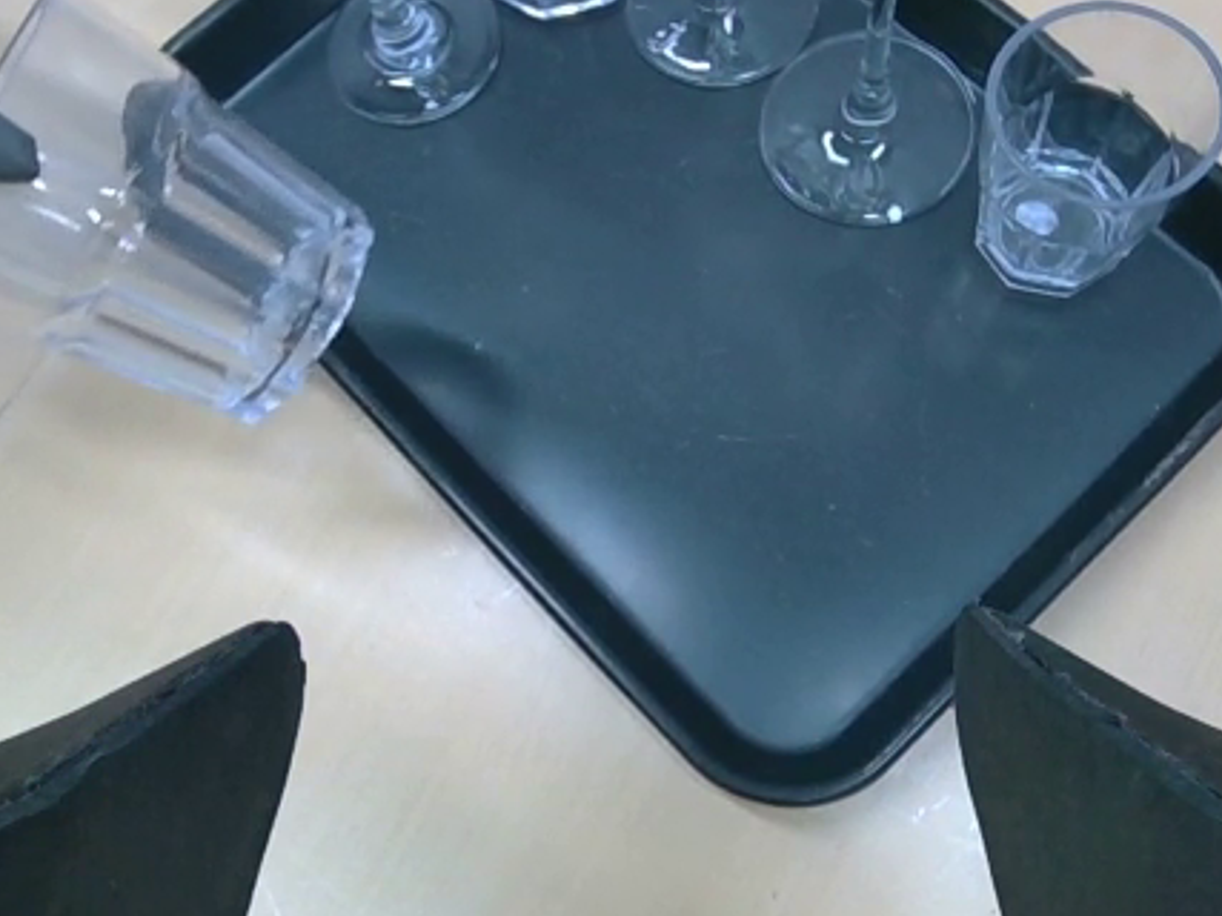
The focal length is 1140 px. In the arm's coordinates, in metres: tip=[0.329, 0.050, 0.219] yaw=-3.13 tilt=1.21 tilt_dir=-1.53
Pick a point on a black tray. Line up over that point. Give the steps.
Black tray: pixel (762, 436)
Going straight down, the gripper lands at: (702, 770)
Error right in the image ≈ 0.020 m
Error up in the image ≈ 0.104 m
Image right, in the arm's axes = (cos(yaw), sin(yaw)) = (cos(-3.13), sin(-3.13)) = (-1.000, -0.012)
Image up, in the arm's axes = (-sin(yaw), cos(yaw)) = (0.012, -1.000)
Move = error right × image right + error up × image up = 0.020 × (-1.000, -0.012) + 0.104 × (0.012, -1.000) = (-0.019, -0.104) m
Goal = tip + move = (0.329, 0.050) + (-0.019, -0.104) = (0.310, -0.054) m
Length of the move = √((-0.019)² + (-0.104)²) = 0.106 m
Lined up already (within 0.02 m)? 0.106 ≥ 0.02, so no
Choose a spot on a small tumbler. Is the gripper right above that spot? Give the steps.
Small tumbler: pixel (1106, 113)
Going straight down, the gripper lands at: (702, 770)
Error right in the image ≈ 0.125 m
Error up in the image ≈ 0.186 m
Image right, in the arm's axes = (cos(yaw), sin(yaw)) = (cos(-3.13), sin(-3.13)) = (-1.000, -0.012)
Image up, in the arm's axes = (-sin(yaw), cos(yaw)) = (0.012, -1.000)
Move = error right × image right + error up × image up = 0.125 × (-1.000, -0.012) + 0.186 × (0.012, -1.000) = (-0.123, -0.188) m
Goal = tip + move = (0.329, 0.050) + (-0.123, -0.188) = (0.206, -0.138) m
Length of the move = √((-0.123)² + (-0.188)²) = 0.225 m
Lined up (within 0.02 m)? 0.225 ≥ 0.02, so no
